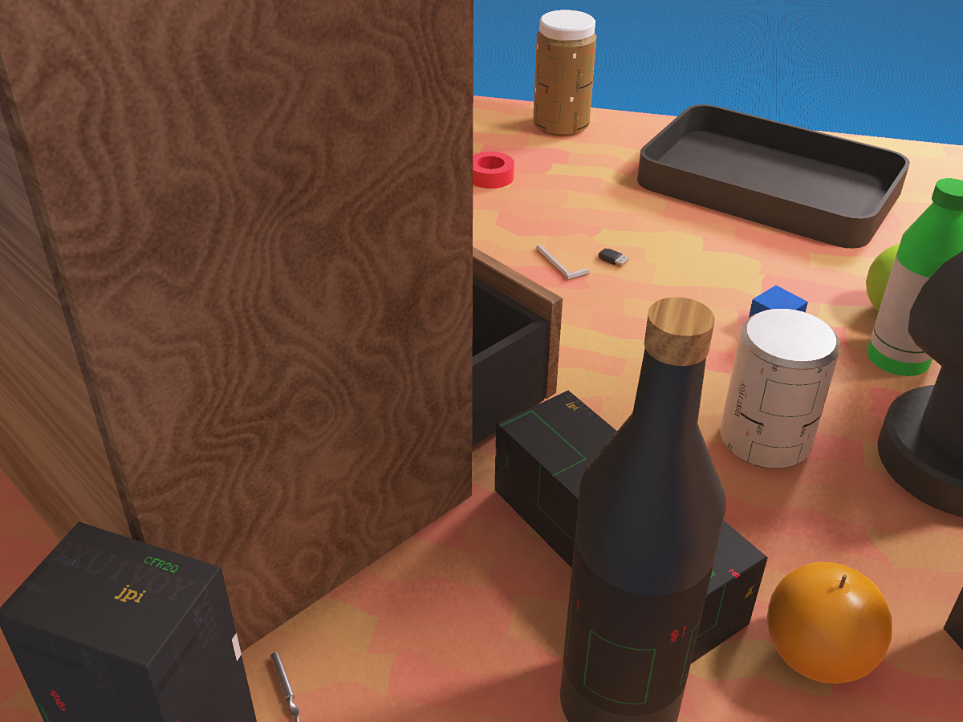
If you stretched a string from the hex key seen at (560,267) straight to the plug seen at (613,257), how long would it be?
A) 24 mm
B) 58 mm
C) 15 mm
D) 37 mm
B
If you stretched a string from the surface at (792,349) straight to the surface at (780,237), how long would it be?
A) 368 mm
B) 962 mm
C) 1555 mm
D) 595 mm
A
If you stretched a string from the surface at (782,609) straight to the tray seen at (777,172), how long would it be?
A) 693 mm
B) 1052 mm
A
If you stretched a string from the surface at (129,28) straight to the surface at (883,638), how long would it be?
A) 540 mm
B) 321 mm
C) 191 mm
A
